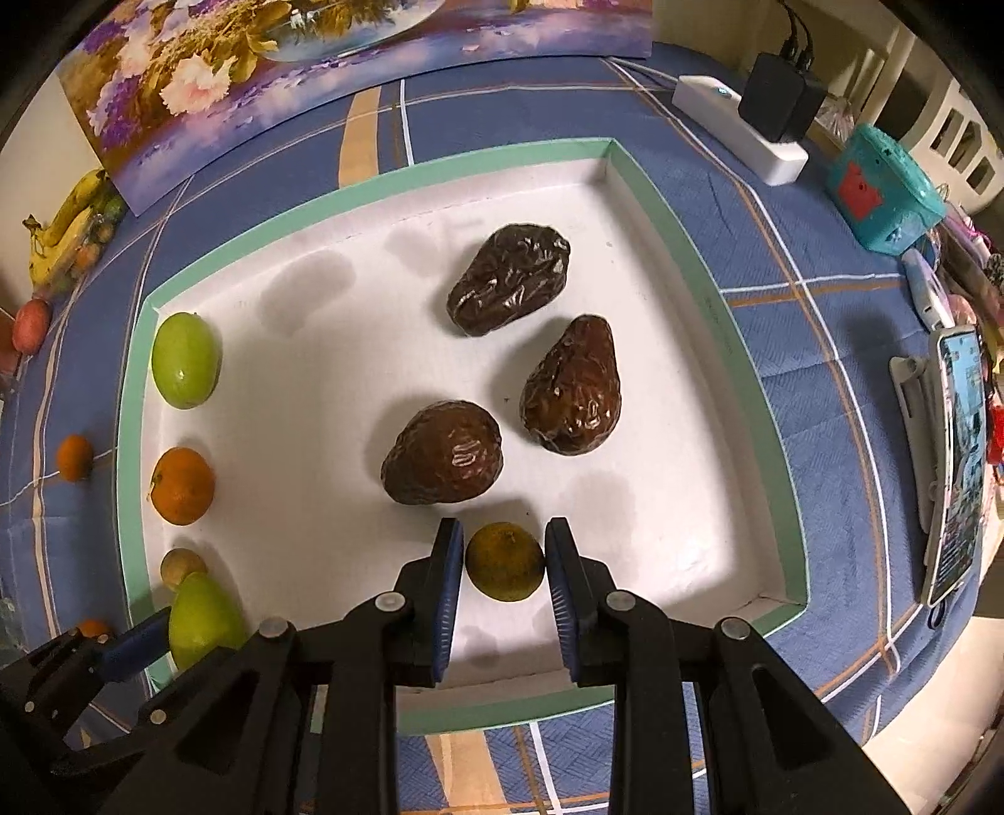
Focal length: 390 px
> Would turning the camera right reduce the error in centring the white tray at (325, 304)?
no
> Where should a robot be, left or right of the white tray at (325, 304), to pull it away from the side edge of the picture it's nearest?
right
